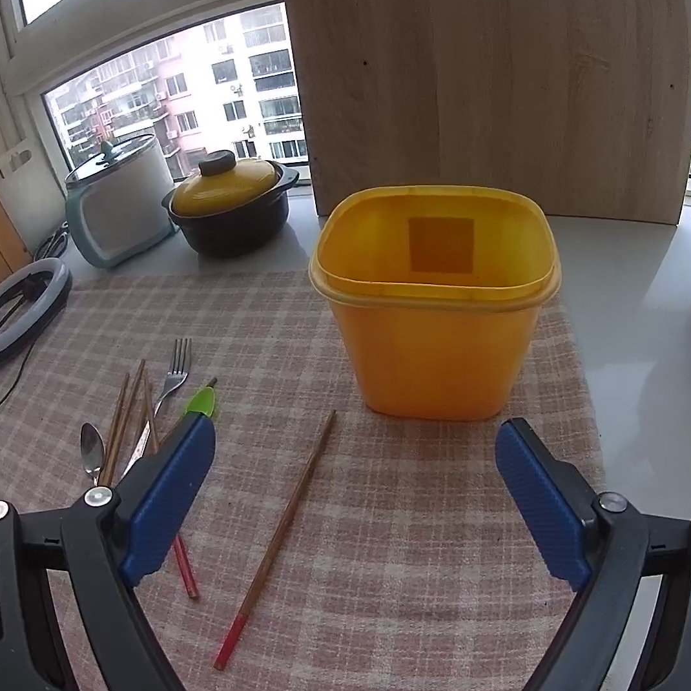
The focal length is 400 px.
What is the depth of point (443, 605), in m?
0.191
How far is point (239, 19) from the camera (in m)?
0.485
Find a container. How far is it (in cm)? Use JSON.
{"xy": [435, 302], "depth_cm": 19.4}
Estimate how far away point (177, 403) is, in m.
0.340
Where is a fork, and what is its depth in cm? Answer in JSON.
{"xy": [170, 376], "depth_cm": 36.3}
